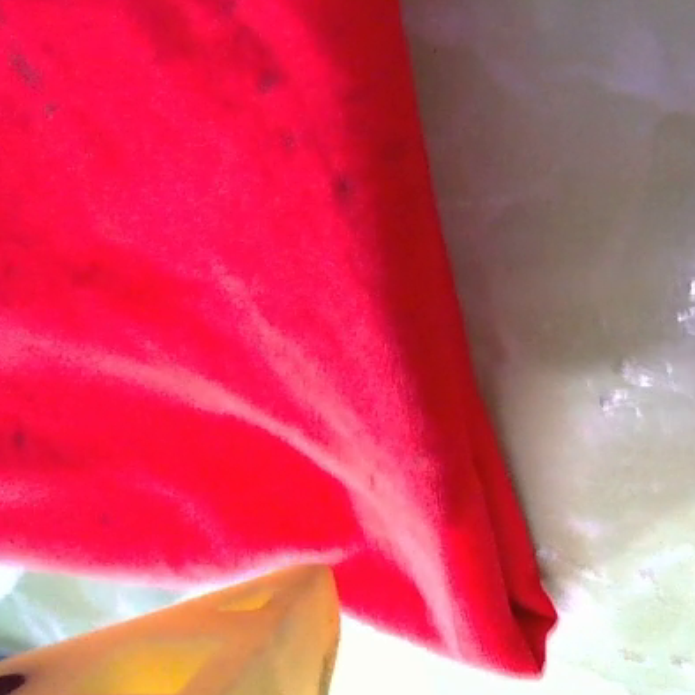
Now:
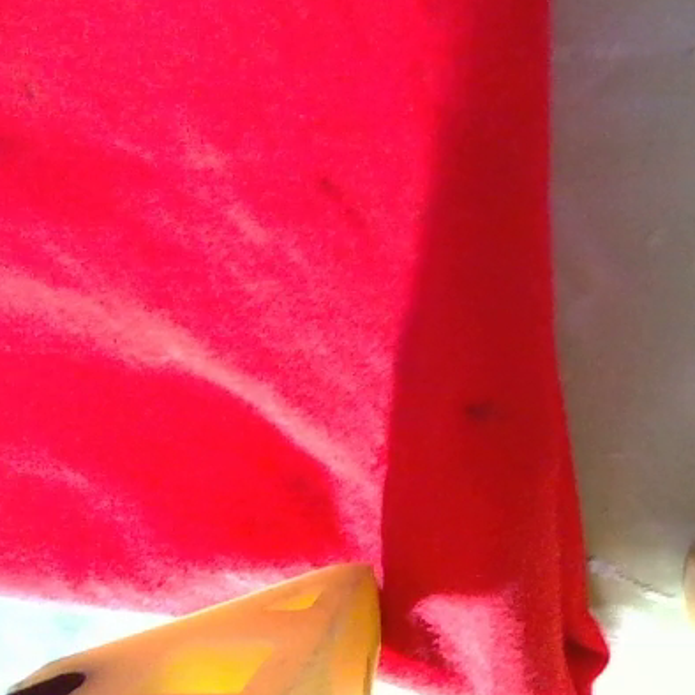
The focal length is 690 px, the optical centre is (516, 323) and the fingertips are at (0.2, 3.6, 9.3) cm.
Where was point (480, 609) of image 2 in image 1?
[445, 584]
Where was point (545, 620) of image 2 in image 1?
[493, 589]
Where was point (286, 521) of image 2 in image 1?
[321, 518]
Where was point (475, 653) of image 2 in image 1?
[445, 618]
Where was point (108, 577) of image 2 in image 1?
[199, 562]
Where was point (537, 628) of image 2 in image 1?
[487, 596]
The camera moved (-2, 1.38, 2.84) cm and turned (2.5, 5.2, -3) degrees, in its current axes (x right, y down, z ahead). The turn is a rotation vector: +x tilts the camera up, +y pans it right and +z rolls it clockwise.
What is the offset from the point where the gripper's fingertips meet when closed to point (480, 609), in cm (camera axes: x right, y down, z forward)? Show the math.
Same point in image 1: (445, 584)
Lens distortion: small
Without the rotation = (445, 584) rotated by (-2.5, -5.2, 3) degrees = (364, 617)
Parallax in x = 364 - 480 = -116 px
Pixels from centre = 364 - 516 = -152 px
Depth = (focal length × move right - pixels from centre × move ahead) / parallax = (690 × (-2) - (-152) × 2.84) / (-116) = (-1380 - (-431.68)) / (-116) = -948.32 / (-116) = 8.2 cm
Right of the camera = (x - centre x) × depth / focal length = (480 - 516) × 8.2 / 690 = -0.4 cm
Down from the camera = (y - centre y) × depth / focal length = (609 - 323) × 8.2 / 690 = 3.4 cm
From the fingertips = (right, down, depth) - fingertips = (-0.4, 3.4, 8.2) - (0.2, 3.6, 9.3) = (-0.6, -0.2, -1.1) cm
Between the fingers? yes
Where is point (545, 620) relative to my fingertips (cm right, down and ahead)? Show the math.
Same point in image 1: (493, 589)
Lens distortion: small
Without the rotation = (493, 589) rotated by (-2.5, -5.2, 3) degrees = (414, 623)
Parallax in x = 414 - 545 = -131 px
Pixels from centre = 414 - 516 = -102 px
Depth = (focal length × move right - pixels from centre × move ahead) / parallax = (690 × (-2) - (-102) × 2.84) / (-131) = (-1380 - (-289.68)) / (-131) = -1090.32 / (-131) = 8.3 cm
Right of the camera = (x - centre x) × depth / focal length = (545 - 516) × 8.3 / 690 = 0.3 cm
Down from the camera = (y - centre y) × depth / focal length = (620 - 323) × 8.3 / 690 = 3.6 cm
From the fingertips = (right, down, depth) - fingertips = (0.3, 3.6, 8.3) - (0.2, 3.6, 9.3) = (0.1, 0.0, -1.0) cm
Between the fingers? yes
